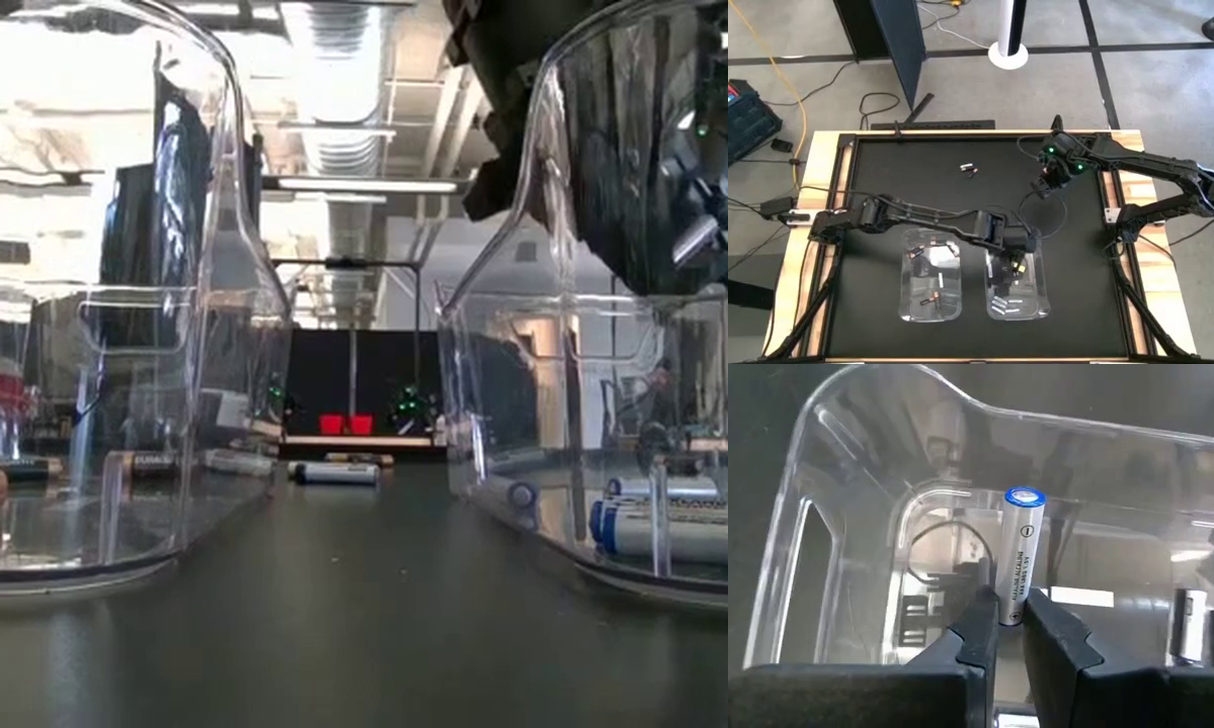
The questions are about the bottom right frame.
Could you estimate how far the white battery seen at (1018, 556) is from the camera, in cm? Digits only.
9
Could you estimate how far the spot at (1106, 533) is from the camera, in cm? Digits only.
22
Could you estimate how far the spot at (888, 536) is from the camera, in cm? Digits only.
22
